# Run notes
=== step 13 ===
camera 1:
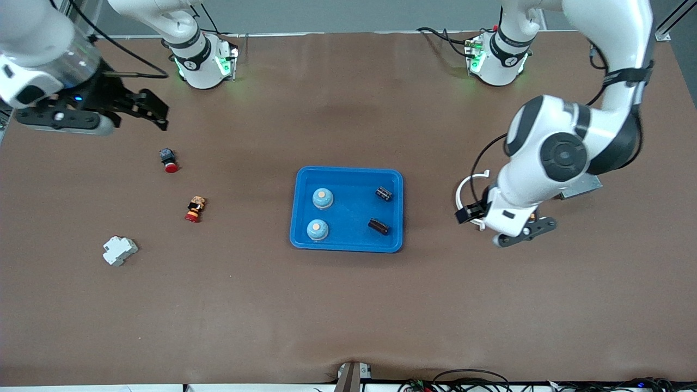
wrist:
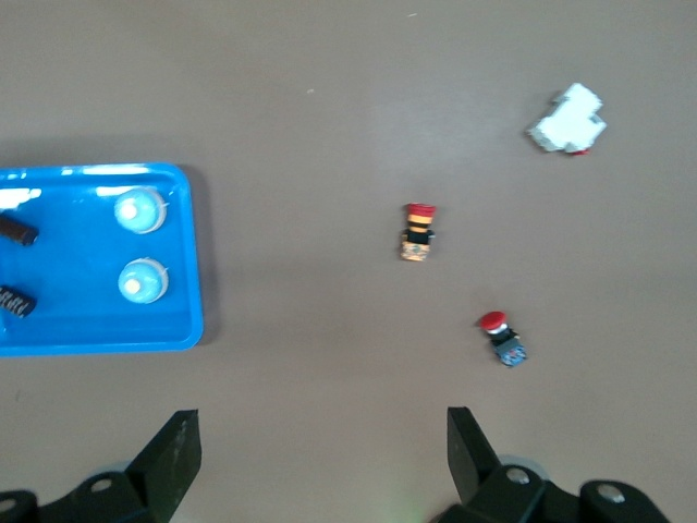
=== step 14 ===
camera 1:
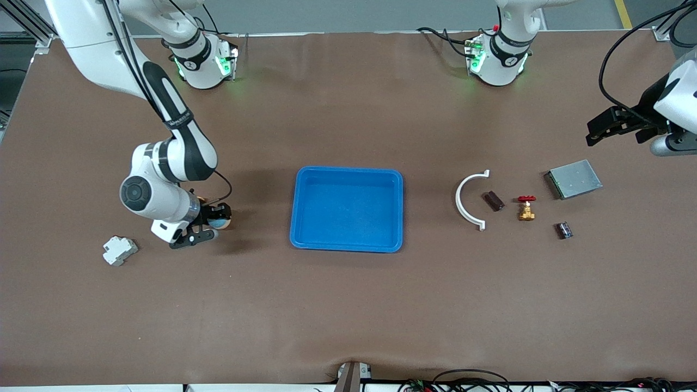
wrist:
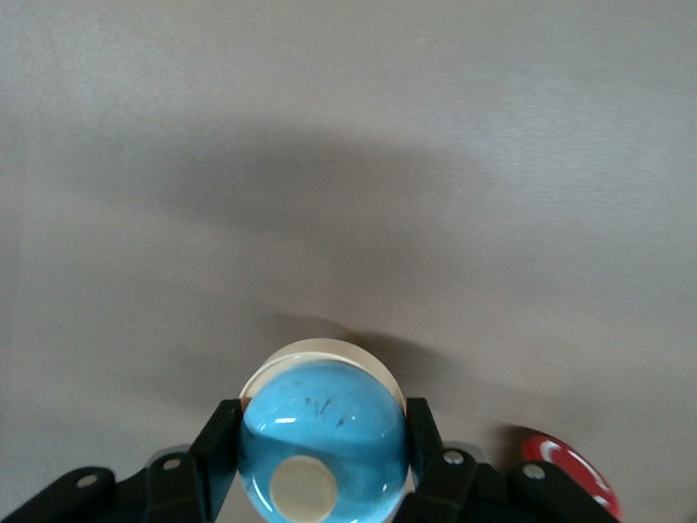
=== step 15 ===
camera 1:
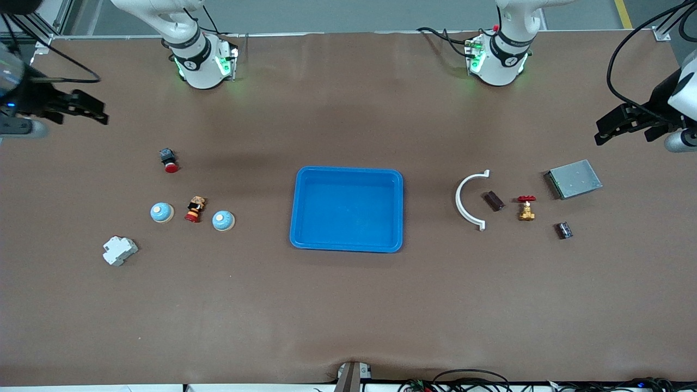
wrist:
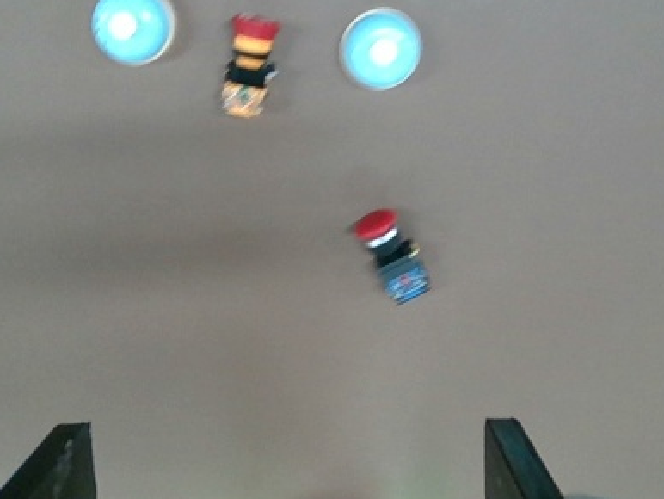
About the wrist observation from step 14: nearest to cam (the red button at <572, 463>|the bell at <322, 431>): bell
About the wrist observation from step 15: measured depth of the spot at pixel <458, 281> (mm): 607
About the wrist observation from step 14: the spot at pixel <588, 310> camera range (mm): 165
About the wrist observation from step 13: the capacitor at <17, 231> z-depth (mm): 580
